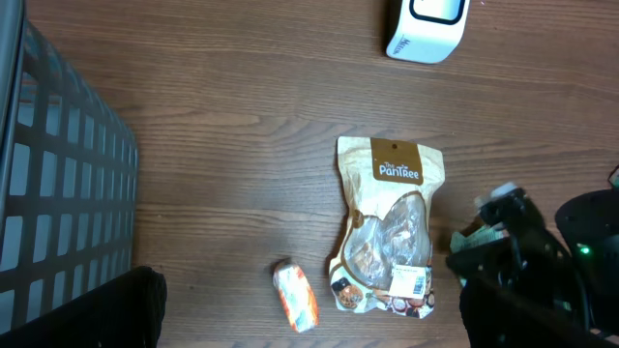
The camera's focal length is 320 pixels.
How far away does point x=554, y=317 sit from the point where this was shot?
About 0.067 meters.

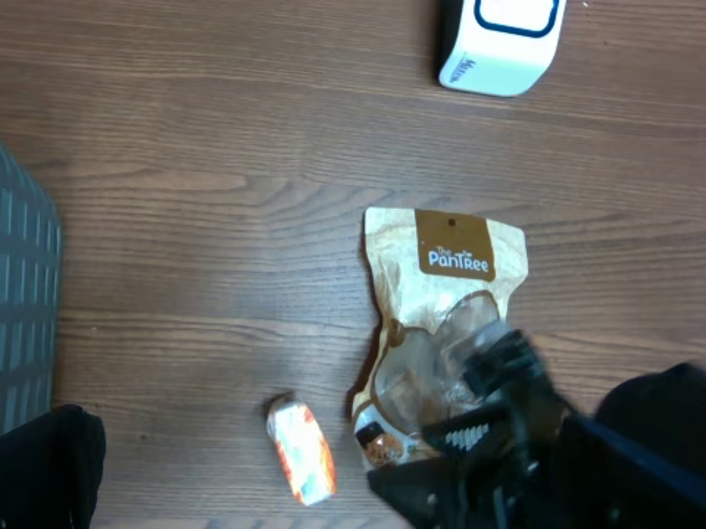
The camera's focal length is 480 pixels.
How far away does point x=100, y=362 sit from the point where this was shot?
About 0.369 meters.

